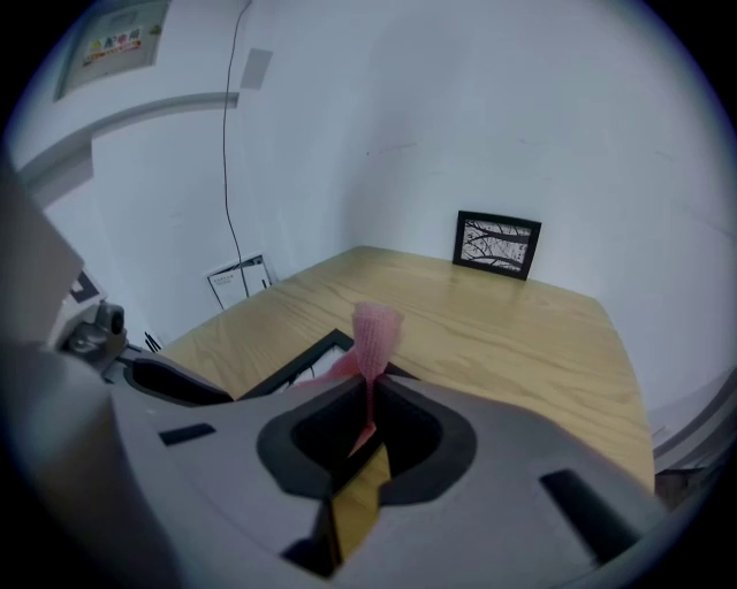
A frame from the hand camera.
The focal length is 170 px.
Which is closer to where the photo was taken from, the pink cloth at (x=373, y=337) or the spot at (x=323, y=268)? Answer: The pink cloth at (x=373, y=337).
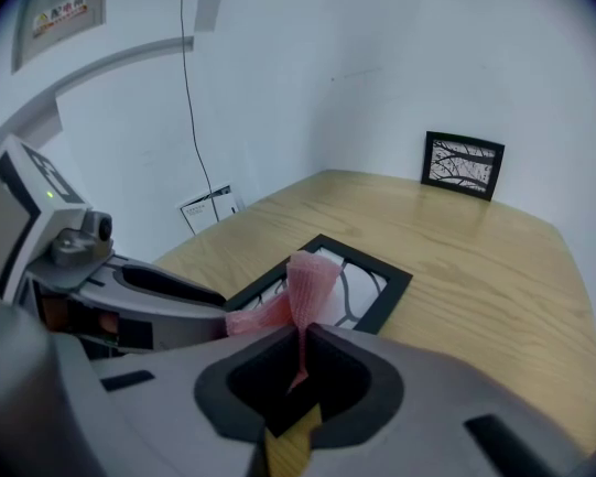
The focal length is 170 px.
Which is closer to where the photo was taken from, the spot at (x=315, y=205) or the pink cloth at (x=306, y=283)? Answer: The pink cloth at (x=306, y=283).
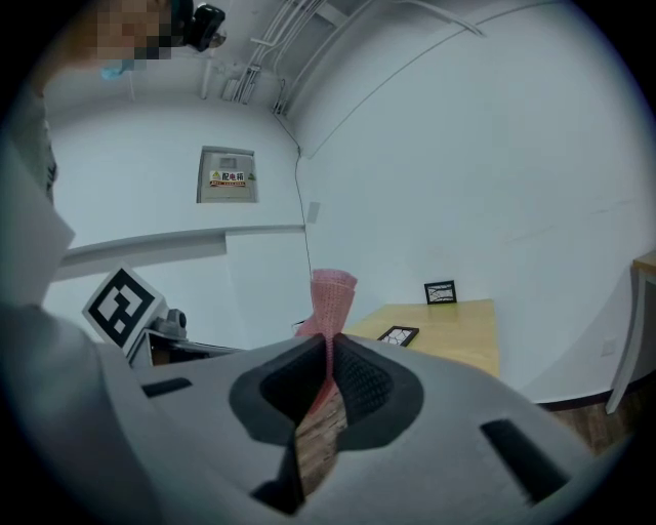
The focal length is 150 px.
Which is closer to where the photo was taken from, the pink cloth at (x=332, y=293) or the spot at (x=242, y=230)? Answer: The pink cloth at (x=332, y=293).
